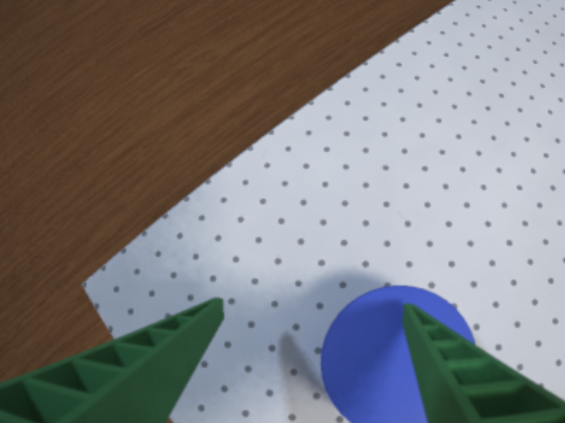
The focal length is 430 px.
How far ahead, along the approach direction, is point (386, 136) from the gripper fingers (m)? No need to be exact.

~0.09 m

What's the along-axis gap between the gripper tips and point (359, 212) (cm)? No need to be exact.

~7 cm

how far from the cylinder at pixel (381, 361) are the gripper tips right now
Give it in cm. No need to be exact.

~3 cm

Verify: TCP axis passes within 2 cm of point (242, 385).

No

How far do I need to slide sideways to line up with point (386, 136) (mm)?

32 mm to the right

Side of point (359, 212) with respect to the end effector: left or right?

Right

